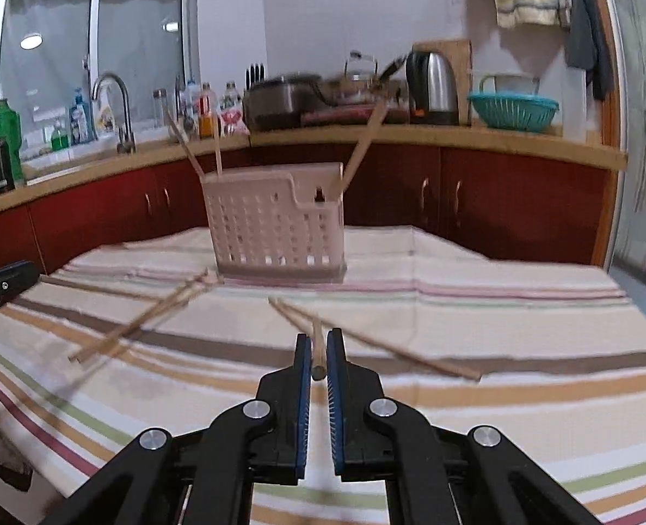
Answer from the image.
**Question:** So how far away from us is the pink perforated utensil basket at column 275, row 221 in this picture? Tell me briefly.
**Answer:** That's 41.1 centimetres.

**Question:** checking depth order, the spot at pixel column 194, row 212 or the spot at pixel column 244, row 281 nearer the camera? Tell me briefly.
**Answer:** The spot at pixel column 244, row 281 is the nearer one.

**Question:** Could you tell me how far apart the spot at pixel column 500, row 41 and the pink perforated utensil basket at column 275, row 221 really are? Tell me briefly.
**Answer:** Roughly 113.3 centimetres.

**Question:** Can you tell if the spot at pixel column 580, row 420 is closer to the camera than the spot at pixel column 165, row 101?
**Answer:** yes

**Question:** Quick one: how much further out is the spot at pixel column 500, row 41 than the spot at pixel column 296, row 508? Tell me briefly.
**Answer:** The spot at pixel column 500, row 41 is 72.1 centimetres farther back.

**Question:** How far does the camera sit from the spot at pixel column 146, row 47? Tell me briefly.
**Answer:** Roughly 131.2 centimetres.

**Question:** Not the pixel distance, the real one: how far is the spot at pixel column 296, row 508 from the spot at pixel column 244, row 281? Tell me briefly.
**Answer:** It's about 33.1 centimetres.

